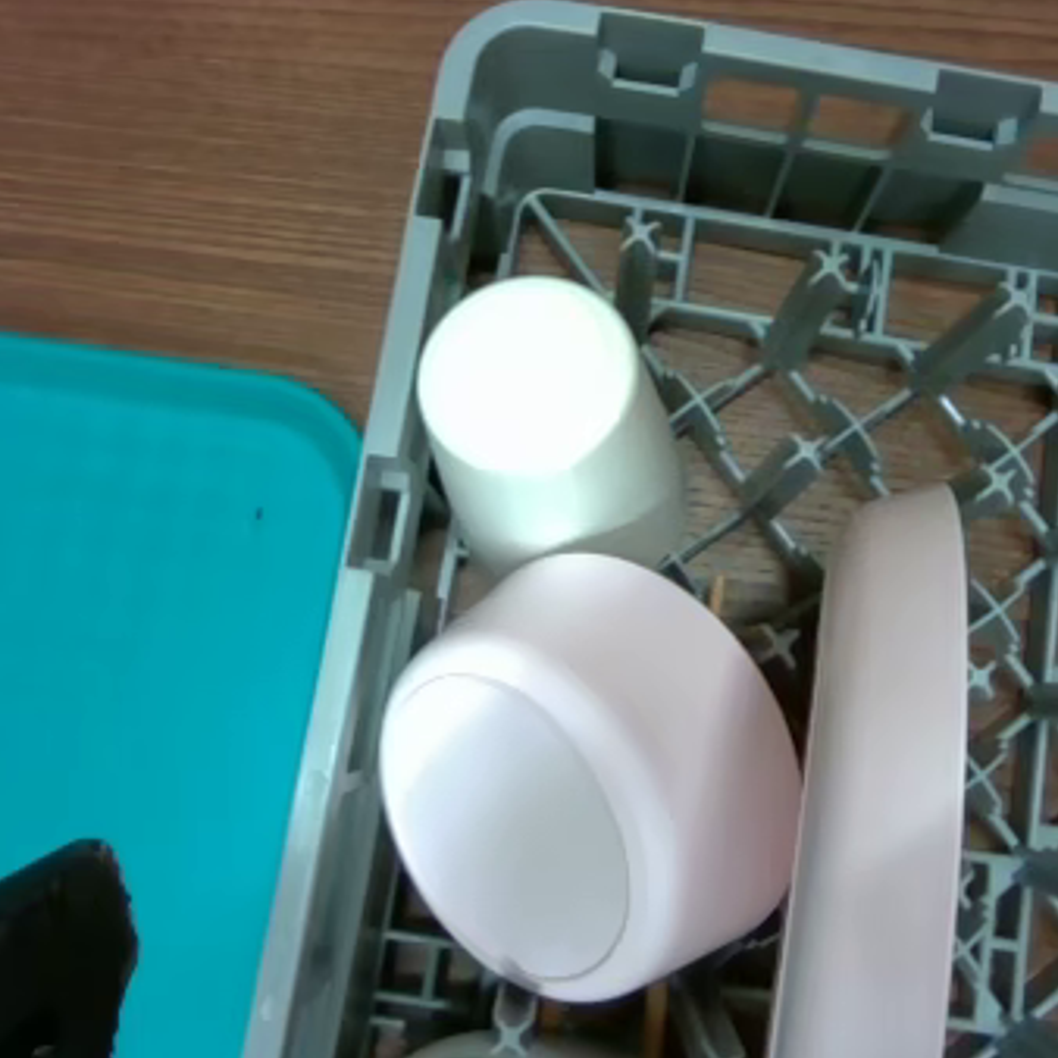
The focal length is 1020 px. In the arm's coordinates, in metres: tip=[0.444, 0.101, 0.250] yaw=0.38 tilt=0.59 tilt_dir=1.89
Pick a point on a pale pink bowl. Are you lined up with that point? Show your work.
Pale pink bowl: pixel (586, 768)
Spot straight below the gripper: (586, 773)
Error right in the picture ≈ 0.000 m
Error up in the picture ≈ 0.001 m
Picture right, in the arm's axes = (cos(yaw), sin(yaw)) = (cos(0.38), sin(0.38)) = (0.929, 0.371)
Picture up, in the arm's axes = (-sin(yaw), cos(yaw)) = (-0.371, 0.929)
Move = error right × picture right + error up × picture up = 0.000 × (0.929, 0.371) + 0.001 × (-0.371, 0.929) = (0.000, 0.001) m
Target = tip + move = (0.444, 0.101) + (0.000, 0.001) = (0.444, 0.102) m
Distance to move = √(0.000² + 0.001²) = 0.001 m
Lined up (within 0.02 m)? 0.001 < 0.02, so yes
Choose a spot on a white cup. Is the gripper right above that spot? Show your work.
White cup: pixel (536, 417)
Spot straight below the gripper: (586, 773)
Error right in the picture ≈ -0.013 m
Error up in the picture ≈ 0.088 m
Picture right, in the arm's axes = (cos(yaw), sin(yaw)) = (cos(0.38), sin(0.38)) = (0.929, 0.371)
Picture up, in the arm's axes = (-sin(yaw), cos(yaw)) = (-0.371, 0.929)
Move = error right × picture right + error up × picture up = -0.013 × (0.929, 0.371) + 0.088 × (-0.371, 0.929) = (-0.045, 0.077) m
Target = tip + move = (0.444, 0.101) + (-0.045, 0.077) = (0.399, 0.178) m
Distance to move = √((-0.045)² + 0.077²) = 0.089 m
Lined up (within 0.02 m)? 0.089 ≥ 0.02, so no
